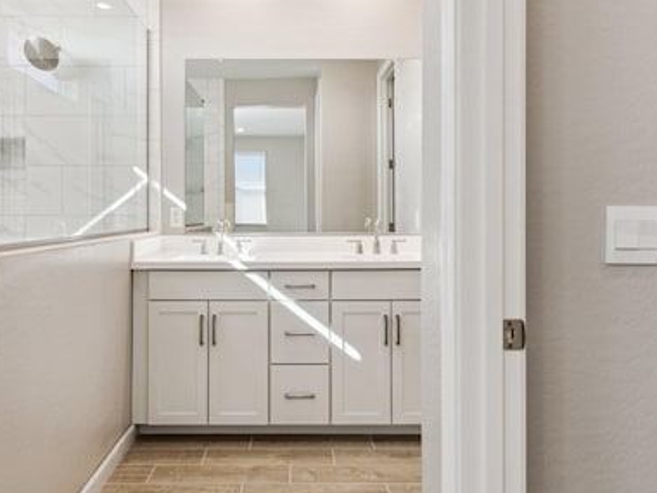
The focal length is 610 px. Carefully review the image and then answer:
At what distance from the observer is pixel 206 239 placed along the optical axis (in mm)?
3363

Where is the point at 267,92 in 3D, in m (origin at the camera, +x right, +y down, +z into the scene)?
(-0.35, -0.87, 3.38)

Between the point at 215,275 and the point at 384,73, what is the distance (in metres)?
1.49

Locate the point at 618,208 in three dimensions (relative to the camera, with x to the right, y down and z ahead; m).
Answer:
(0.47, -0.06, 1.03)

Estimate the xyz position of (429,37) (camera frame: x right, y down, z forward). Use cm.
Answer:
(19, -39, 113)

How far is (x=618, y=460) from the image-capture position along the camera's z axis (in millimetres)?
1060

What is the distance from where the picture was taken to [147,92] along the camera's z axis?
330cm

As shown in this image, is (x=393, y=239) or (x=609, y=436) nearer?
(x=609, y=436)

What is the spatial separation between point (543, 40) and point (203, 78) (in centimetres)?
265

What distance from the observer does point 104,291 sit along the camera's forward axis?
2.47 m

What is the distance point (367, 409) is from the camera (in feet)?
9.71

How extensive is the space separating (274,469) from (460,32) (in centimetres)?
218

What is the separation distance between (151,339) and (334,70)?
69.4 inches

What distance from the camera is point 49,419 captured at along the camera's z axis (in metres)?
1.90

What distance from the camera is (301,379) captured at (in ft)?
9.65

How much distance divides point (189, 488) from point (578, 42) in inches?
85.5

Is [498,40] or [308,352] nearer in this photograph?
[498,40]

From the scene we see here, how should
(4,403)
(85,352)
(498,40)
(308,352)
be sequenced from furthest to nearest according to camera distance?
(308,352) > (85,352) > (4,403) > (498,40)

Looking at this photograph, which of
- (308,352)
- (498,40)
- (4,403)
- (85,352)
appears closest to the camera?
(498,40)

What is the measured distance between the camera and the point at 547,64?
101 cm

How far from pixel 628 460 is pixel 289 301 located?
6.54 ft

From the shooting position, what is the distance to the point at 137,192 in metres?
3.14
